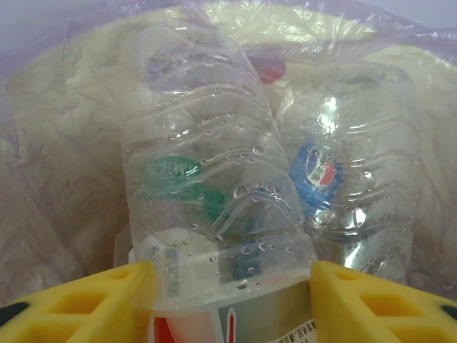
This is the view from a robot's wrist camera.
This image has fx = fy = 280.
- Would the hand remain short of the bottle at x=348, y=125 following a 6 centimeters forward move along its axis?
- yes
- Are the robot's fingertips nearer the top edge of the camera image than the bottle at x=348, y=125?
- No.
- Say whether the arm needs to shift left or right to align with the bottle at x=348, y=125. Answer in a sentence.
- To reach the bottle at x=348, y=125, the hand has to go right.
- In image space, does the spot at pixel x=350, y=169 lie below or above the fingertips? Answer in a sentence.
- In the picture, the spot at pixel x=350, y=169 is above the fingertips.
